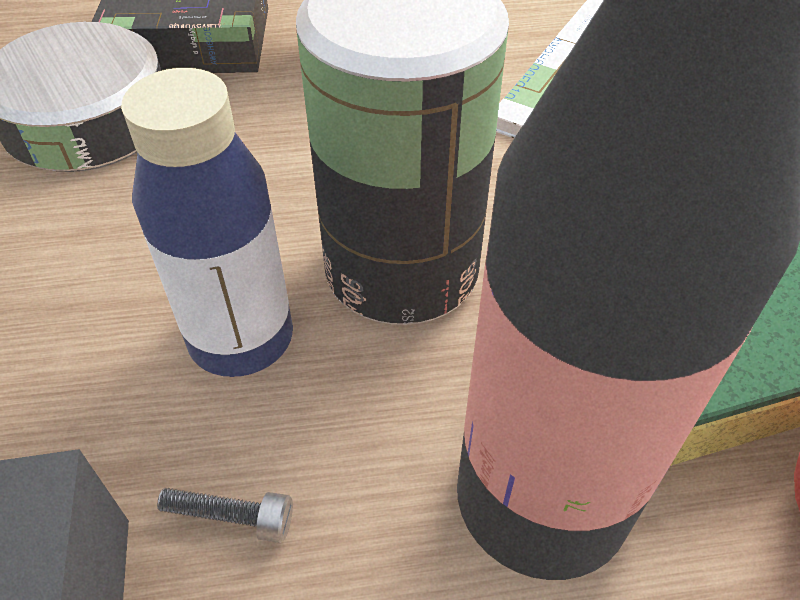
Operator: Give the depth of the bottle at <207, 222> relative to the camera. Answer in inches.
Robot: 8.9
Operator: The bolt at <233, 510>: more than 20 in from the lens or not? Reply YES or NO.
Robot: NO.
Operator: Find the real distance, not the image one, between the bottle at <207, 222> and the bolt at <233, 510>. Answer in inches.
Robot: 3.7
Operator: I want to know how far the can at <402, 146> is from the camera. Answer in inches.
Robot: 9.0
